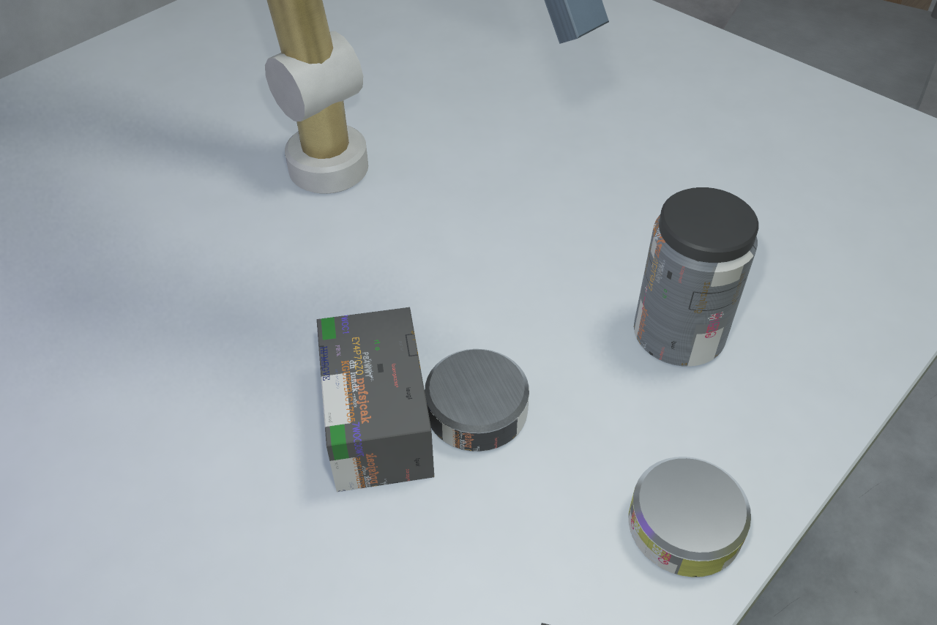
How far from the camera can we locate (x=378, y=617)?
622 millimetres

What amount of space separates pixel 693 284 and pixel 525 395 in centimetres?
15.9

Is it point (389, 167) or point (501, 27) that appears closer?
point (389, 167)

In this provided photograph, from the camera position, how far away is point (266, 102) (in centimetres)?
103.7

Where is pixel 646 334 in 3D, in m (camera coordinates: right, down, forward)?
(0.154, 0.019, 0.763)

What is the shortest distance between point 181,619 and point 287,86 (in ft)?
1.591

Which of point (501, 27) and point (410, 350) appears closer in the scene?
point (410, 350)

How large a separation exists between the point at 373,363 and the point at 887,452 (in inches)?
55.84

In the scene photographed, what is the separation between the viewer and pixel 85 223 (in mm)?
898

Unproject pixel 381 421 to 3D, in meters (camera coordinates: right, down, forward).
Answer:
(-0.064, 0.081, 0.654)

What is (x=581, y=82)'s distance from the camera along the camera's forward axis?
106.1cm

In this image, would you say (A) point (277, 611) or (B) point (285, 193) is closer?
(A) point (277, 611)

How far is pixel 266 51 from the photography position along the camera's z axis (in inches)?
43.69

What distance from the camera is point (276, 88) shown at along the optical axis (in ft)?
2.825

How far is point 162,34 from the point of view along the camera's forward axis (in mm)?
1138

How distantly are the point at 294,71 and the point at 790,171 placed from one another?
0.528 metres

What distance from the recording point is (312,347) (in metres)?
0.787
